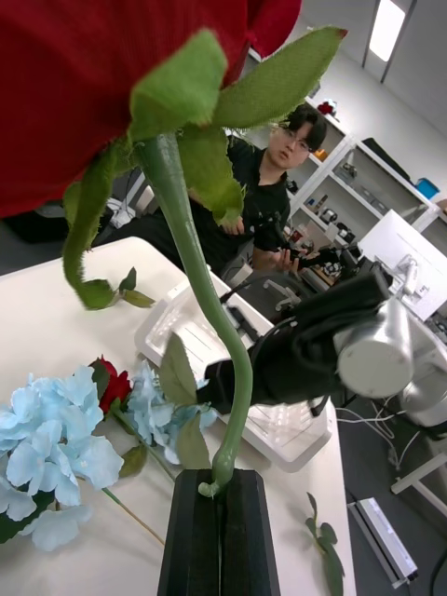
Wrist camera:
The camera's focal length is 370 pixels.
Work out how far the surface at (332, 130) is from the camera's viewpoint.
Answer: 16.5 ft
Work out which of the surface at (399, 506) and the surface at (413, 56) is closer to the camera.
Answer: the surface at (399, 506)
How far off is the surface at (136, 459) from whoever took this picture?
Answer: 1.5 ft
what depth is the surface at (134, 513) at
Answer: 1.4 ft
